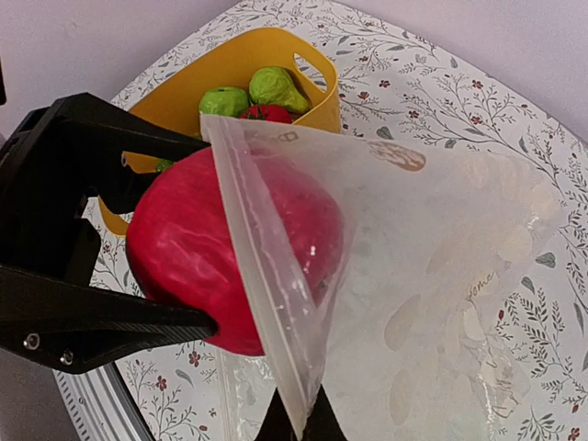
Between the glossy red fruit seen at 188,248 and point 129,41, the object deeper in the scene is point 129,41.
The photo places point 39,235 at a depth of 3.7 in.
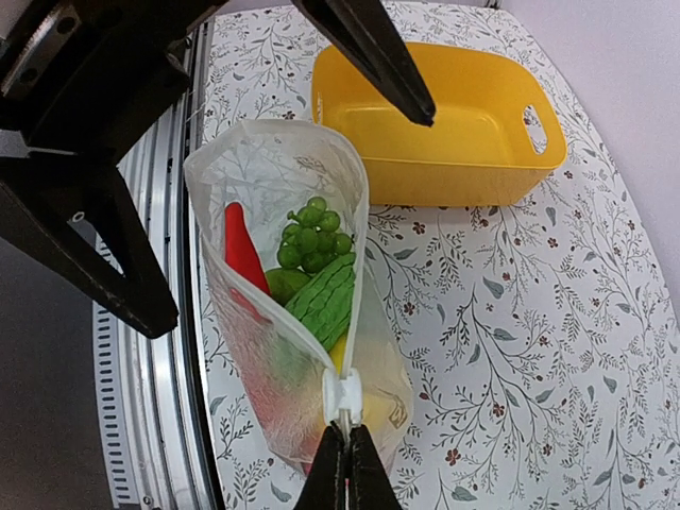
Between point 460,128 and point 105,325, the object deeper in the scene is point 460,128.
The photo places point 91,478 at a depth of 12.0 in.
